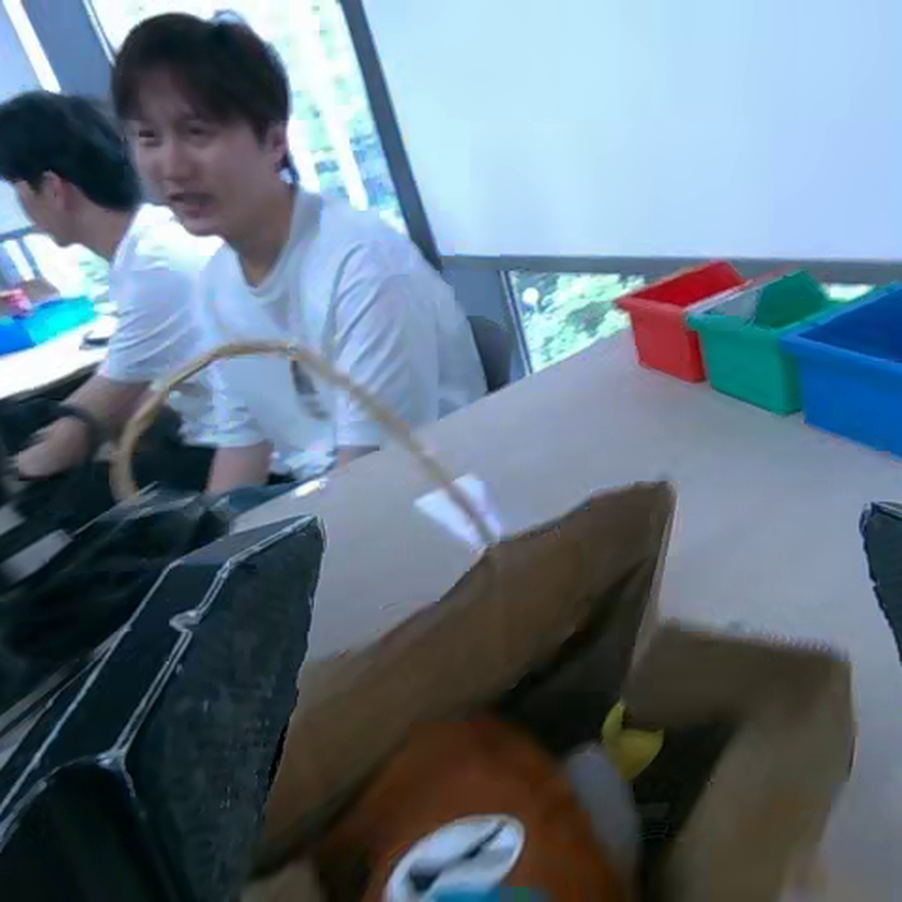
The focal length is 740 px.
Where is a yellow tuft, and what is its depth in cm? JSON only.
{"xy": [628, 743], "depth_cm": 26.6}
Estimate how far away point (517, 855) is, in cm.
20.5
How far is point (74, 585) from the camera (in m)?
0.219
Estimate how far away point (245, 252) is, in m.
0.926
